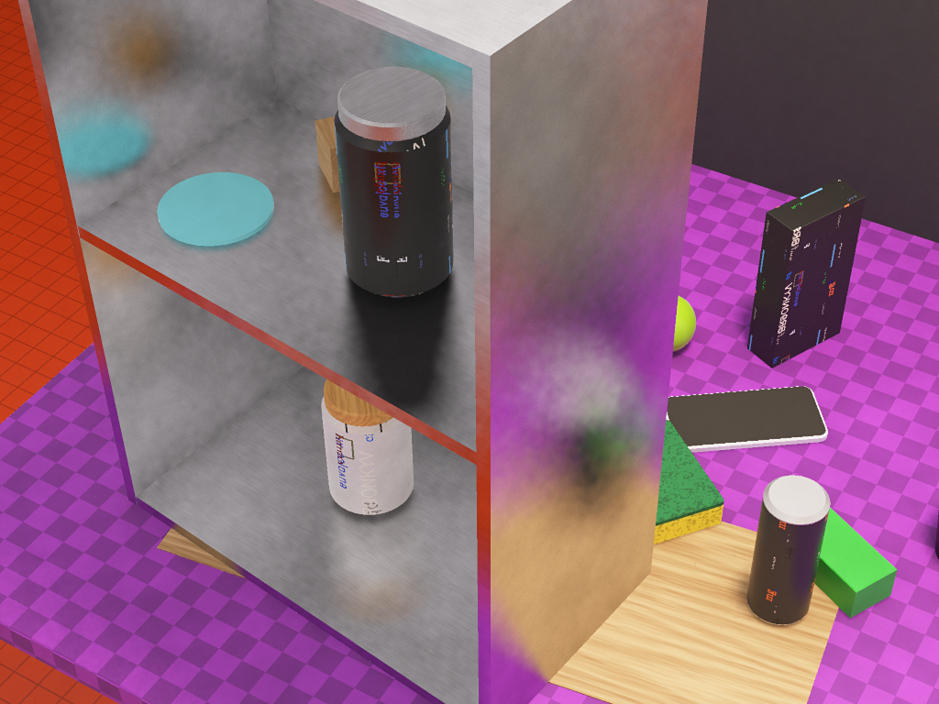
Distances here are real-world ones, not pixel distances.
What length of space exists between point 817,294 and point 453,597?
48.1 centimetres

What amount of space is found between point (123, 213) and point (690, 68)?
473 millimetres

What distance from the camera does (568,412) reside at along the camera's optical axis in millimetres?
1137

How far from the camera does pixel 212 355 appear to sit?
4.827ft

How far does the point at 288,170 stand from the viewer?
131.4 centimetres

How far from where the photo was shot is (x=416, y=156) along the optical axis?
3.637ft

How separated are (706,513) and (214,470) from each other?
0.448 m

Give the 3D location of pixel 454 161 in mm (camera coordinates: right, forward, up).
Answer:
(-12, 1285, 150)

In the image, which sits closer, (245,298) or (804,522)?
(245,298)

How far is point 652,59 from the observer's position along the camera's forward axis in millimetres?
1012

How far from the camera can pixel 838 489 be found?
1.487m

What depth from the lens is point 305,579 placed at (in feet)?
4.580

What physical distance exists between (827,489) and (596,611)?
276mm

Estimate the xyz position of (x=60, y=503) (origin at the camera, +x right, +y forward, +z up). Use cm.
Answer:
(-37.2, 148.2, -13.8)

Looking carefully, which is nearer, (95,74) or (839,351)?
(95,74)

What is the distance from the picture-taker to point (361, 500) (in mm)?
1431

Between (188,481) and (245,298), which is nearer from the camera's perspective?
(245,298)

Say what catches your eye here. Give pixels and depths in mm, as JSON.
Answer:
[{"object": "phone", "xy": [747, 419], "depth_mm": 1543}, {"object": "coaster", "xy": [215, 209], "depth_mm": 1270}]
